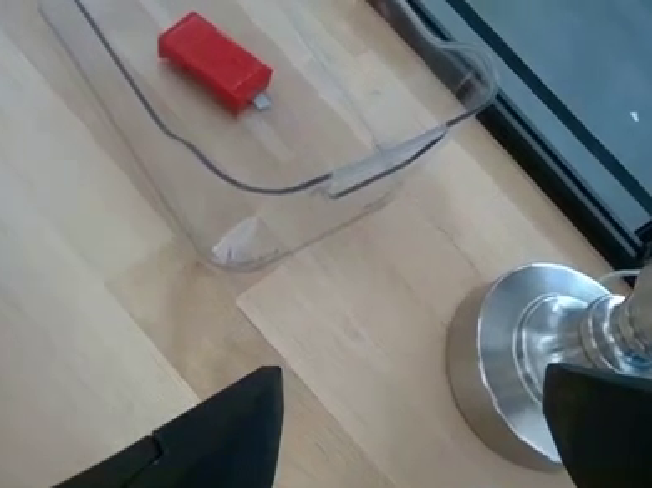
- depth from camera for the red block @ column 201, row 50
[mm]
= 334
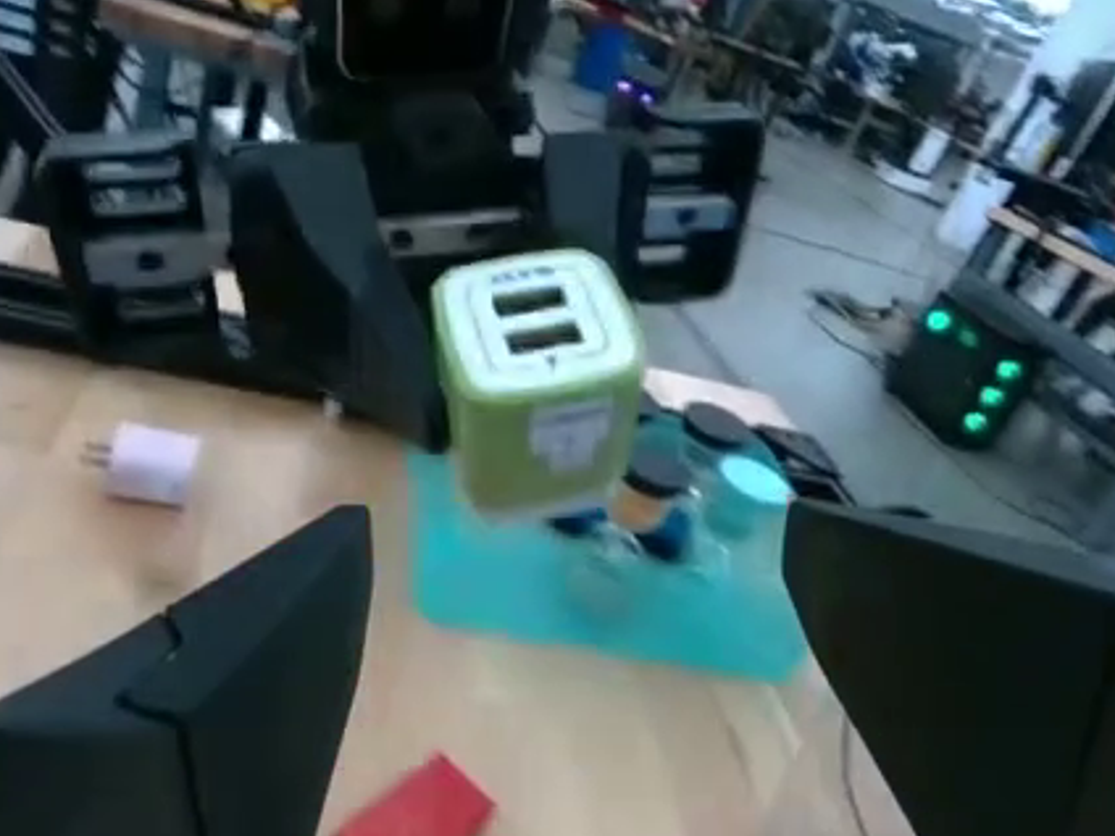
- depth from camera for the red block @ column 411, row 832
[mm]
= 334
